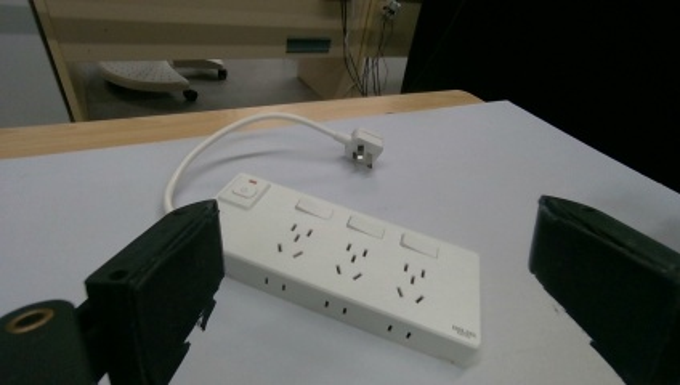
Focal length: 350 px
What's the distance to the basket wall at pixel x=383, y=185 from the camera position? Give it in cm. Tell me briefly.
I don't see any basket wall in this image.
